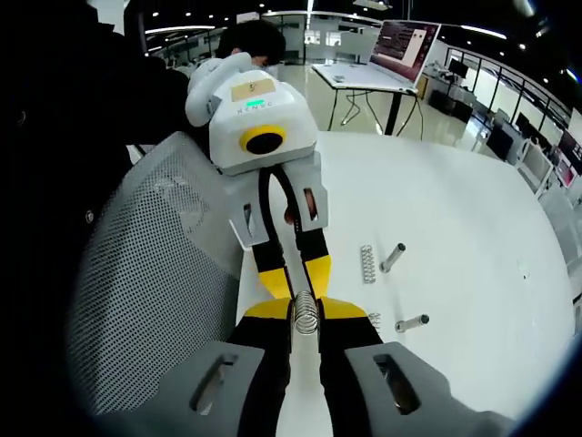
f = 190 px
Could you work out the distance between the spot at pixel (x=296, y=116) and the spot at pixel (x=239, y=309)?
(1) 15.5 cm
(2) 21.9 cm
(2) 21.9 cm
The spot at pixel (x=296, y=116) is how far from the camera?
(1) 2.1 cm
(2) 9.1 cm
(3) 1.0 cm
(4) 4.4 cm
(2) 9.1 cm
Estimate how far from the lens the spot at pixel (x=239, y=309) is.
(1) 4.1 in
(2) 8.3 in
(2) 8.3 in
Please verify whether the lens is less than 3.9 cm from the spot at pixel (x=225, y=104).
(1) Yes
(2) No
(2) No
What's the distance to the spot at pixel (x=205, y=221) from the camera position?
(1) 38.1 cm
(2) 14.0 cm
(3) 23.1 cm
(3) 23.1 cm
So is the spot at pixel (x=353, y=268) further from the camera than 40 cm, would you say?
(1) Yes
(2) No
(2) No
